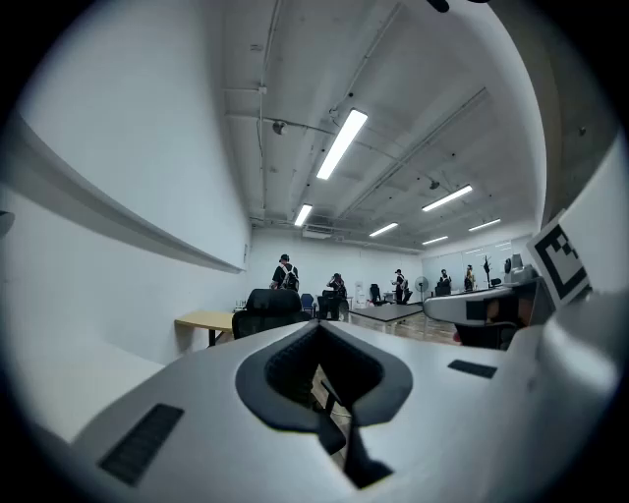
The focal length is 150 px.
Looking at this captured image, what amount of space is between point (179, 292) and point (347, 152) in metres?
3.197

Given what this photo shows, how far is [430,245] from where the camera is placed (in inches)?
228.57

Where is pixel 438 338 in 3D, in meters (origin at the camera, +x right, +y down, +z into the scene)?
(2.507, 1.780, 2.178)

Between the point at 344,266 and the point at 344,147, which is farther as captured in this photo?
the point at 344,266

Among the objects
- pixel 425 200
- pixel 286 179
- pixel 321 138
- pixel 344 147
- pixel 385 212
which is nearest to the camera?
pixel 344 147

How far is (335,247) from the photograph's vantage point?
18.296 feet

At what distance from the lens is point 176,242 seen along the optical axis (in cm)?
110.9

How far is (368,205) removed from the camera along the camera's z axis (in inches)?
172.30

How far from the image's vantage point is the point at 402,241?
19.496 feet

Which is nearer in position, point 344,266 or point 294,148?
point 294,148

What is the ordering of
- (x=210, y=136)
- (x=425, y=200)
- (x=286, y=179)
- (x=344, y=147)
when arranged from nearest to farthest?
(x=210, y=136)
(x=344, y=147)
(x=286, y=179)
(x=425, y=200)

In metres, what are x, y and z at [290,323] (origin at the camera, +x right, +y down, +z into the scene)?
(-0.153, 0.484, 0.905)

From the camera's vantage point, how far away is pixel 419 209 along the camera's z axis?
4.370m

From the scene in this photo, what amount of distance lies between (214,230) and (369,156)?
290.6 centimetres

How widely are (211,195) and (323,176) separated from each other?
5.387ft

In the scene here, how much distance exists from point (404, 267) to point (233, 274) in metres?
6.804

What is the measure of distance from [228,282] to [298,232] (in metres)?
3.059

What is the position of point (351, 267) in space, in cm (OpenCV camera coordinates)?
(143.5, 67.9, 553.5)

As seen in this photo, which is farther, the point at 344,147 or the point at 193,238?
the point at 344,147

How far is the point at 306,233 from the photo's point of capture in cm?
502.1

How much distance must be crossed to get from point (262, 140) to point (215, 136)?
95.1cm

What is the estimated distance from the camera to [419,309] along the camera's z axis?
1905 mm

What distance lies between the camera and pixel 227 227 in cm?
233.1
